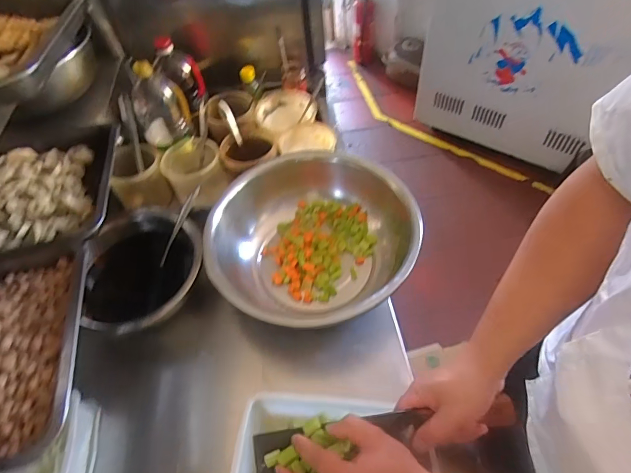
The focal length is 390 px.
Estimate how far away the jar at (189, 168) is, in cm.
90.4
